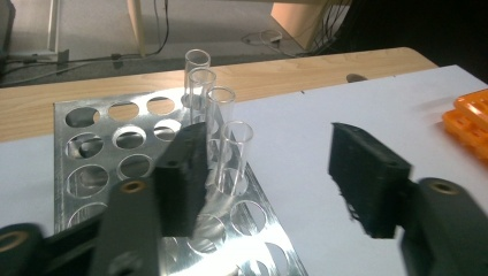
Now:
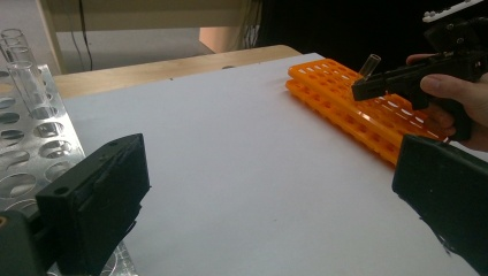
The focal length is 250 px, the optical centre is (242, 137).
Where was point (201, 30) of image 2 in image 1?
[275, 4]
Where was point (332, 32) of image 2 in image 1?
[444, 27]
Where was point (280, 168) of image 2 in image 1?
hidden
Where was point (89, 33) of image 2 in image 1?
out of view
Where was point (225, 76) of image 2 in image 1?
[360, 92]
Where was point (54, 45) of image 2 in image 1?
[136, 10]
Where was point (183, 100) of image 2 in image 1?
[323, 126]
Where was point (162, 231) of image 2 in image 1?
out of view
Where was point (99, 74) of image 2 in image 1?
[217, 72]
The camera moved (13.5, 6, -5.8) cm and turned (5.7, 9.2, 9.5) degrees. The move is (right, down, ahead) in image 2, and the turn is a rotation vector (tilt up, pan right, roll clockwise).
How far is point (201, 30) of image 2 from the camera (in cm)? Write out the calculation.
Same point in image 1: (275, 4)
Lens distortion: small
With the camera's turn undone = (275, 4) rotated by (-5.7, -9.2, -9.5) degrees = (215, 34)
Disparity in x = 215 - 201 = 14 px
Pixels from centre = 215 - 242 = -27 px
Depth = (focal length * move right - pixels from centre * move ahead) / disparity = (250 * 13.5 - (-27) * (-5.8)) / 14 = (3375 - 156.6) / 14 = 3218.4 / 14 = 229.9 cm
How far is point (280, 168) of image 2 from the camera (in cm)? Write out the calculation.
Same point in image 1: hidden, so can't triangulate
Depth: about 30.0 cm
